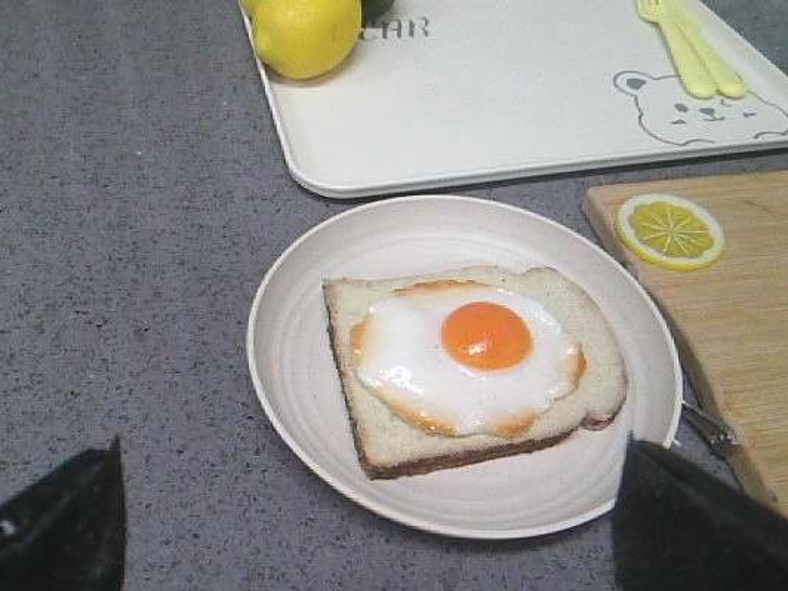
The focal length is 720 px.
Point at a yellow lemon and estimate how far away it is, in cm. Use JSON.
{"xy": [304, 37], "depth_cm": 47.6}
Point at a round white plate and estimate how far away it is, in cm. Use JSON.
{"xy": [559, 488], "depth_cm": 31.1}
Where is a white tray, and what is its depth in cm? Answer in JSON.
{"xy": [456, 92], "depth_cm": 51.7}
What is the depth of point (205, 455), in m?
0.316
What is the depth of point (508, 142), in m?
0.481
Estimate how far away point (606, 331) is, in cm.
35.2
